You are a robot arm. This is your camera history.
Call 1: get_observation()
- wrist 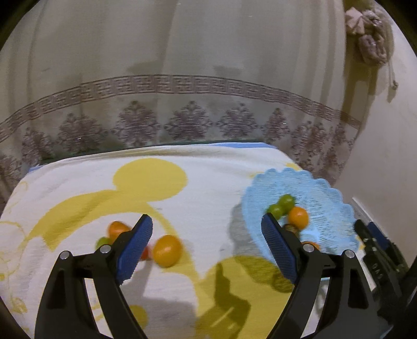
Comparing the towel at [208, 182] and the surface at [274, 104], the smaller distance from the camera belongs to the towel at [208, 182].
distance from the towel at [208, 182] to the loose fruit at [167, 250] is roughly 17 centimeters
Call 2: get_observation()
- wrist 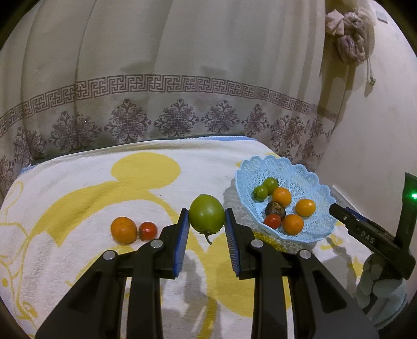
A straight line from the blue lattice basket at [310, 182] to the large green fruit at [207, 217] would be 30 centimeters long.
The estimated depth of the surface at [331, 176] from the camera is 82 centimeters.
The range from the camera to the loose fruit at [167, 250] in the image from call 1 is 17 centimeters.
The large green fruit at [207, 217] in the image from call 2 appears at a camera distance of 11 centimeters.
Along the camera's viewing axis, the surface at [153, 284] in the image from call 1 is 15 centimeters out.
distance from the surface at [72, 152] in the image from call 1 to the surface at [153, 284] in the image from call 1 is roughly 44 centimeters
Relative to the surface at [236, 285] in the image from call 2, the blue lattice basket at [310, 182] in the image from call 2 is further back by 13 centimeters.
